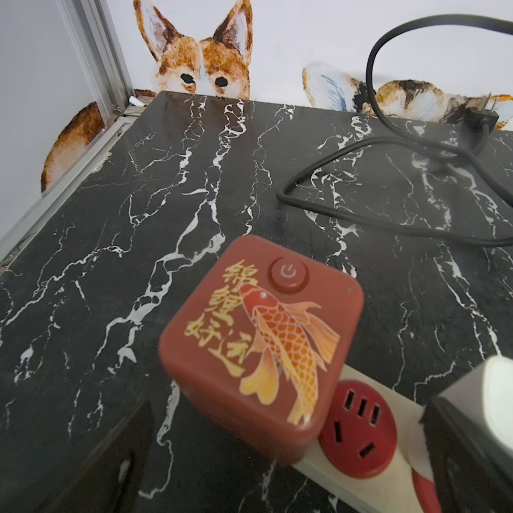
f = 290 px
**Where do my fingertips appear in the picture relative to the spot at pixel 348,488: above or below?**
The fingertips appear above the spot at pixel 348,488 in the picture.

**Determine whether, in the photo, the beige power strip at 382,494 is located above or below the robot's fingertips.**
In the photo, the beige power strip at 382,494 is below the robot's fingertips.

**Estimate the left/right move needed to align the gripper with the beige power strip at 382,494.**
Approximately 1.5 inches right.

